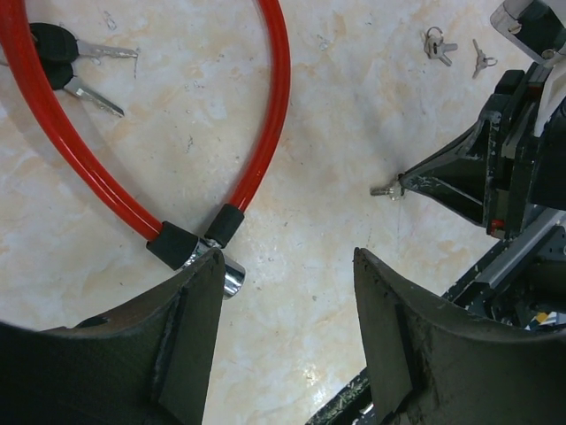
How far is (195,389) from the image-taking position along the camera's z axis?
104 mm

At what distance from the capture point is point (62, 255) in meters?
0.189

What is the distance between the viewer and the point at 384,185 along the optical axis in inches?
12.32

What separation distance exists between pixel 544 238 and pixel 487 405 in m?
0.505

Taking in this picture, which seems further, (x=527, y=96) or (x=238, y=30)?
(x=238, y=30)

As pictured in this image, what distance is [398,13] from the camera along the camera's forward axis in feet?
1.051

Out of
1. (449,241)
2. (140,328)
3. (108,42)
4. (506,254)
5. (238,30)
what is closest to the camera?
(140,328)

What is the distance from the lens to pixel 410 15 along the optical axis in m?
0.329

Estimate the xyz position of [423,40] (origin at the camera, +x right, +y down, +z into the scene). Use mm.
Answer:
(134, -170, 338)

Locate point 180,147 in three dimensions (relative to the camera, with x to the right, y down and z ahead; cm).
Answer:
(-6.8, -4.2, 22.1)

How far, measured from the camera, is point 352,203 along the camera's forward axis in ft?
0.965

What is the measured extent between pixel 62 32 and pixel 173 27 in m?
0.064

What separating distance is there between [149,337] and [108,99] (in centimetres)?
17.5

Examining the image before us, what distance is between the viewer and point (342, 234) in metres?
0.289

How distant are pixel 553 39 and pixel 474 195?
120 mm

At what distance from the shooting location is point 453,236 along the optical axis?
0.366 meters

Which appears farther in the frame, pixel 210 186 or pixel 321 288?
pixel 321 288
